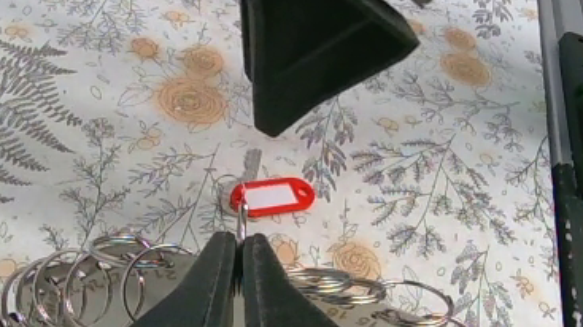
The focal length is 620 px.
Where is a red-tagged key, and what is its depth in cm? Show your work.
Location: (285, 194)
Opposite edges: (230, 202), (314, 191)
Apparent span = √((314 − 230)² + (202 − 191)²) = 85 px
Actual span ≈ 4.8 cm
Depth = focal length × actual span ÷ apparent span = 620 × 4.8 ÷ 85 = 35.0 cm
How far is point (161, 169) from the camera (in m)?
0.337
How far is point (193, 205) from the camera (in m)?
0.325
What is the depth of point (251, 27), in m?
0.231
